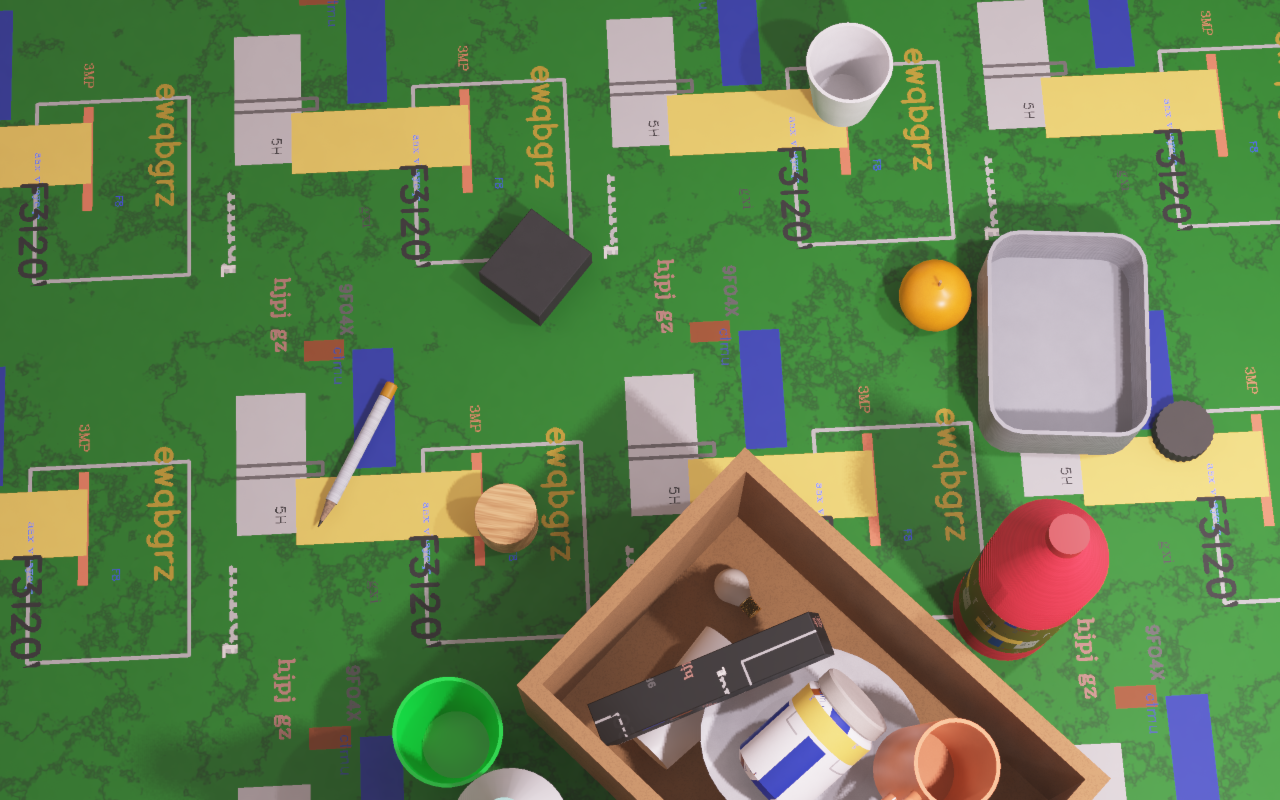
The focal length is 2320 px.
the bin at 1063,343 depth value: 2.0 meters
distance from camera to the box at 535,267: 2.0 meters
the cup at 847,72–the bin at 1063,343 distance: 0.3 meters
the cup at 847,72 camera distance: 2.1 meters
